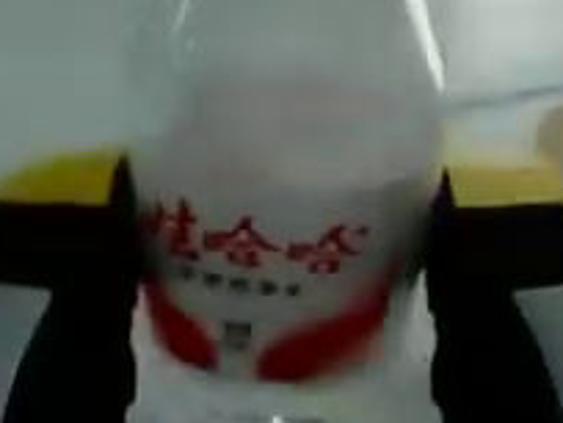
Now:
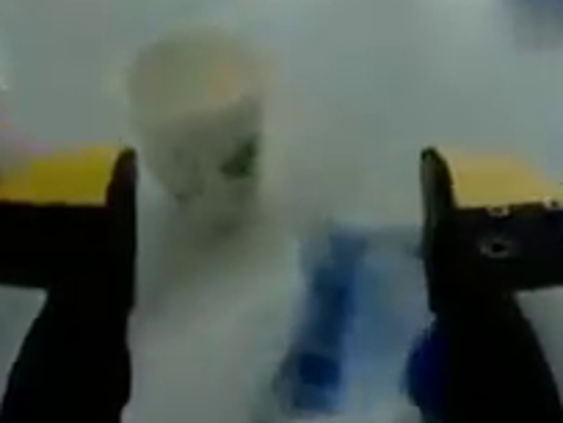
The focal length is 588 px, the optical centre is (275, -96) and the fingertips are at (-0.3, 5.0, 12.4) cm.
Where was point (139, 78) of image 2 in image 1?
[557, 137]
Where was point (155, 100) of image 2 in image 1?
out of view
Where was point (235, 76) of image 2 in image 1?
out of view
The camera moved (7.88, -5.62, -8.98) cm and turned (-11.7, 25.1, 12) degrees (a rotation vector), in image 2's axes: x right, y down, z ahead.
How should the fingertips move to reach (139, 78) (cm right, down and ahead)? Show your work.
Match in image 1: (557, 137)
Lens distortion: too large to triangulate
Estimated depth ≈ 26.2 cm
Right of the camera ≈ -6.4 cm
Down from the camera ≈ 8.1 cm
From the fingertips = (right, down, depth) - fingertips = (-6.4, 8.1, 26.2) - (-0.3, 5.0, 12.4) = (-6.1, 3.1, 13.8) cm
Between the fingers? no
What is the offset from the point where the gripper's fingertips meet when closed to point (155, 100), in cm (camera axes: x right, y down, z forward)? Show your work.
Match in image 1: out of view, so can't triangulate
Estimated depth ≈ 24.9 cm
Right of the camera ≈ -5.4 cm
Down from the camera ≈ 8.8 cm
From the fingertips = (right, down, depth) - fingertips = (-5.4, 8.8, 24.9) - (-0.3, 5.0, 12.4) = (-5.1, 3.8, 12.5) cm
Between the fingers? no
